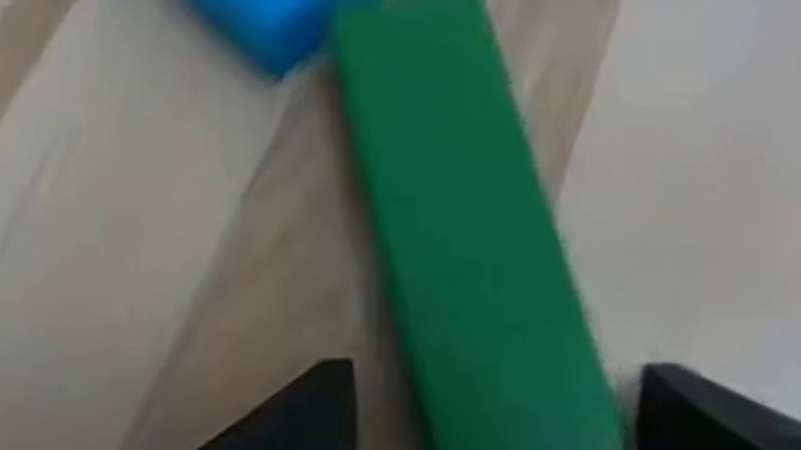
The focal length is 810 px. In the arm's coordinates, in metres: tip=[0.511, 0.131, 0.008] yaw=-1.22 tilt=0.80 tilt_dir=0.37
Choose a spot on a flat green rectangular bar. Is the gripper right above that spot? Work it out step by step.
Flat green rectangular bar: pixel (473, 267)
Going straight down, the gripper lands at: (518, 393)
Error right in the picture ≈ -0.006 m
Error up in the picture ≈ 0.014 m
Picture right, in the arm's axes = (cos(yaw), sin(yaw)) = (cos(-1.22), sin(-1.22)) = (0.344, -0.939)
Picture up, in the arm's axes = (-sin(yaw), cos(yaw)) = (0.939, 0.344)
Move = error right * picture right + error up * picture up = -0.006 * (0.344, -0.939) + 0.014 * (0.939, 0.344) = (0.011, 0.010) m
New position = tip + move = (0.511, 0.131) + (0.011, 0.010) = (0.522, 0.141) m
Distance to move = sqrt(0.011^2 + 0.010^2) = 0.015 m
Lined up (within 0.02 m)? 0.015 < 0.02, so yes
